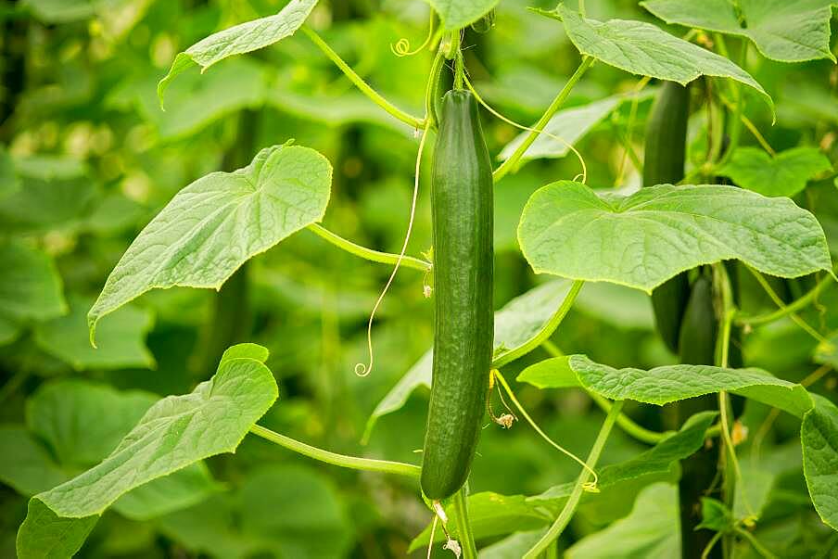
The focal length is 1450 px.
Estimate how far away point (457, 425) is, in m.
1.047
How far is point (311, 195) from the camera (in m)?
1.030
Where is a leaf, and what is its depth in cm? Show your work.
Position in the image: (666, 234)
Opposite edges: (518, 231), (821, 234)
Span in pixels = sqrt((821 - 518)^2 + (234 - 231)^2) = 303 px
Real span ≈ 21.5 cm
Depth = focal length * real span / span in pixels = 1450 * 21.5 / 303 = 102.9 cm
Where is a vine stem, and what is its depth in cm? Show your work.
Position in the image: (336, 457)
Opposite edges: (250, 431), (417, 476)
Span in pixels = sqrt((417 - 250)^2 + (476 - 431)^2) = 173 px
Real span ≈ 13.2 cm
Depth = focal length * real span / span in pixels = 1450 * 13.2 / 173 = 110.6 cm
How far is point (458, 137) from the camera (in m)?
1.044
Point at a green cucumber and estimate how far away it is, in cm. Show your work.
Position in the image: (460, 296)
Opposite edges: (449, 496), (465, 93)
Span in pixels = sqrt((465 - 449)^2 + (496 - 93)^2) = 403 px
Real span ≈ 29.0 cm
Depth = focal length * real span / span in pixels = 1450 * 29.0 / 403 = 104.3 cm
